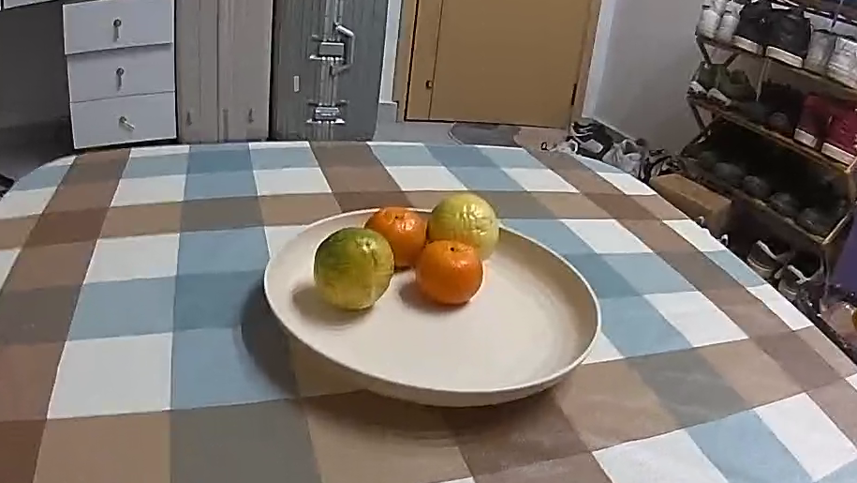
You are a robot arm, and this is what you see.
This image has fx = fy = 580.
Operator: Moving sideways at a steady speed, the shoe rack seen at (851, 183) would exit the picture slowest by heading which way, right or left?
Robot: left
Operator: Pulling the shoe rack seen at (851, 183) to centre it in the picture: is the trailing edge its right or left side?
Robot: right
